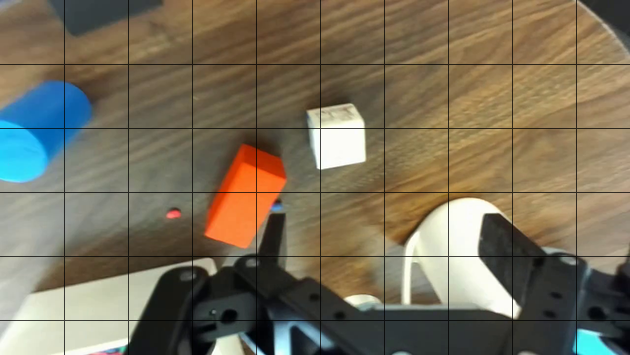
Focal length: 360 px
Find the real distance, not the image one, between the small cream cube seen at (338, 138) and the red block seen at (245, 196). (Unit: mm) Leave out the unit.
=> 69
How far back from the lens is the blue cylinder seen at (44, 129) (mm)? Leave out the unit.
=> 164
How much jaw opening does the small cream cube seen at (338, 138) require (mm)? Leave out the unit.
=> 35
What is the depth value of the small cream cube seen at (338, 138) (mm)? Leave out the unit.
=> 221
